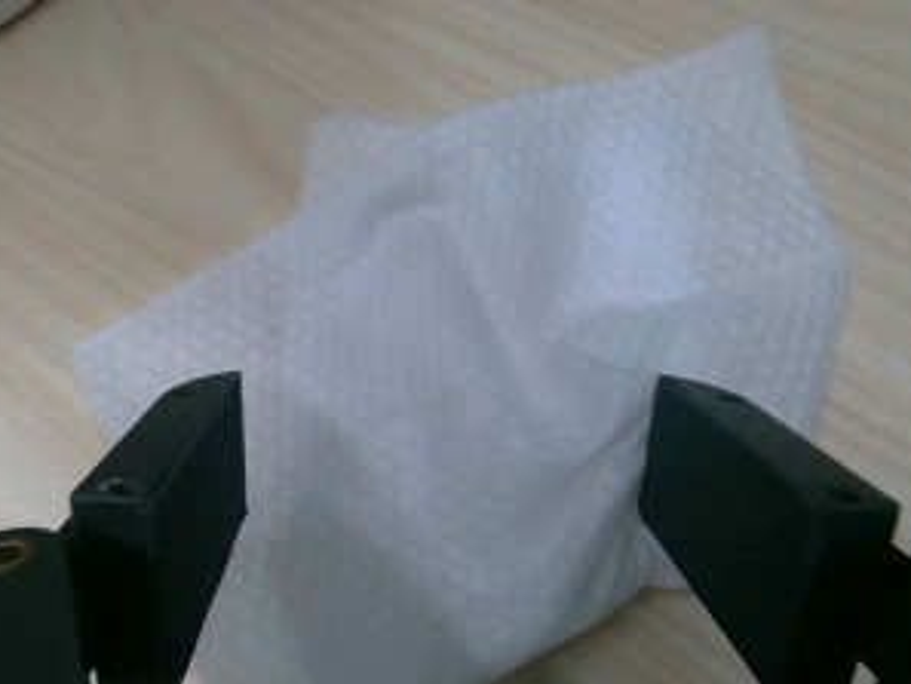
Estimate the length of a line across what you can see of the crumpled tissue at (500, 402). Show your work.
Physical size ≈ 10.2 cm
Edge pixels: (389, 123), (590, 627)
Apparent size = sqrt((590 - 389)^2 + (627 - 123)^2) = 543 px
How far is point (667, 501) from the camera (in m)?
0.087
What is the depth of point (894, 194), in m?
0.128
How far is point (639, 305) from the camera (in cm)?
10.1
